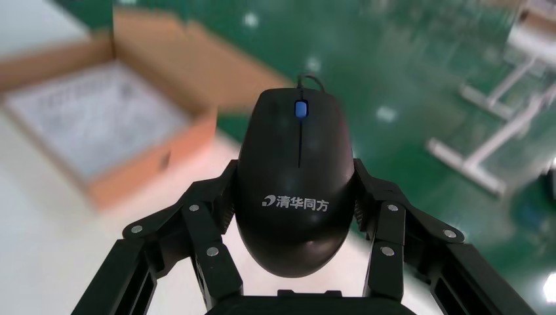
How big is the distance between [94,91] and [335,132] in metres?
0.409

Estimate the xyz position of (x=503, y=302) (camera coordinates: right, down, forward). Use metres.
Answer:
(0.058, 0.037, 0.073)

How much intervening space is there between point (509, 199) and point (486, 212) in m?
0.260

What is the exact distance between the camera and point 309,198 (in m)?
0.121

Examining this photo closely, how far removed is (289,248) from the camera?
0.400ft

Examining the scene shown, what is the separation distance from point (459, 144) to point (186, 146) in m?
2.060

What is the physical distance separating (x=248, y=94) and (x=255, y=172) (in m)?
0.329

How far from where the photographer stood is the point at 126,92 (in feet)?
1.392

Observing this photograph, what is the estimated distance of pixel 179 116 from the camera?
0.421 meters

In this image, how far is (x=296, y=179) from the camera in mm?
123

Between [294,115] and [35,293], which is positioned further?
[35,293]

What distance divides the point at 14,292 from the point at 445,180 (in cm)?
187.0

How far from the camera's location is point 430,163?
68.55 inches

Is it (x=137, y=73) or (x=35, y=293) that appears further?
(x=137, y=73)

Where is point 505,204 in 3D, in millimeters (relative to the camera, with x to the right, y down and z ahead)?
(1347, 261, 1689)

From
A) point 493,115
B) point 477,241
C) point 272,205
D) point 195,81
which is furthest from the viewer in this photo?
point 493,115

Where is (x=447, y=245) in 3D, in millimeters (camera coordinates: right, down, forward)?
(55, 28, 94)

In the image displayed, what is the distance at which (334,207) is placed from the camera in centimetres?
12.5

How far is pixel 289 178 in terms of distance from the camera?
0.123m

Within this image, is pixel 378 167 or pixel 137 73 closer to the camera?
pixel 137 73

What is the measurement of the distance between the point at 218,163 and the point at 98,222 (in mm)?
158

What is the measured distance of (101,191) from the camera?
293 mm

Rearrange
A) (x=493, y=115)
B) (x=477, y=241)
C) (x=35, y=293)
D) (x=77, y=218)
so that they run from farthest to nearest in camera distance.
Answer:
(x=493, y=115)
(x=477, y=241)
(x=77, y=218)
(x=35, y=293)
